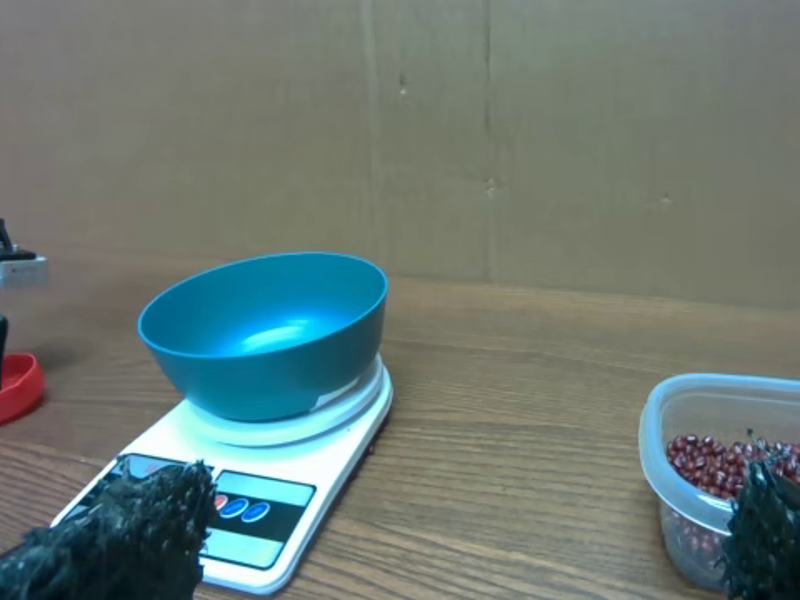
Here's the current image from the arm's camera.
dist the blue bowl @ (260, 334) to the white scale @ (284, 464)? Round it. 6 in
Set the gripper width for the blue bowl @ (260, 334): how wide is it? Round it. 5 in
